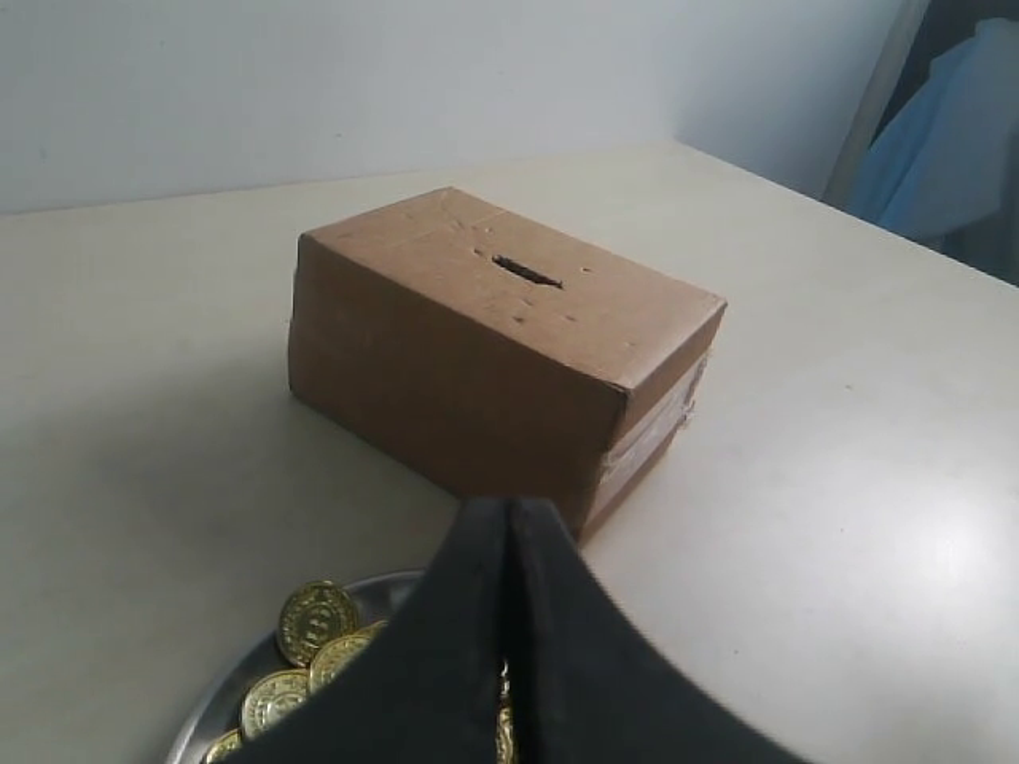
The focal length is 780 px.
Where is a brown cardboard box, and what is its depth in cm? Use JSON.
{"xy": [507, 357], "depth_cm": 35.8}
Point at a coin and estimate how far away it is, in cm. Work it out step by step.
Location: (320, 611)
Edge pixels: (293, 594), (327, 640)
Size in pixels = sqrt((327 - 293)**2 + (640 - 594)**2) = 57 px
Physical size ~ 2.3 cm
Depth = focal length * physical size / size in pixels = 780 * 2.3 / 57 = 31.5 cm
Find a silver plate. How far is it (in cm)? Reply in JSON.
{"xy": [376, 596], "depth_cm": 33.4}
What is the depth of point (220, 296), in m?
0.543
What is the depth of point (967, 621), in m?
0.402
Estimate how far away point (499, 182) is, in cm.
83.3
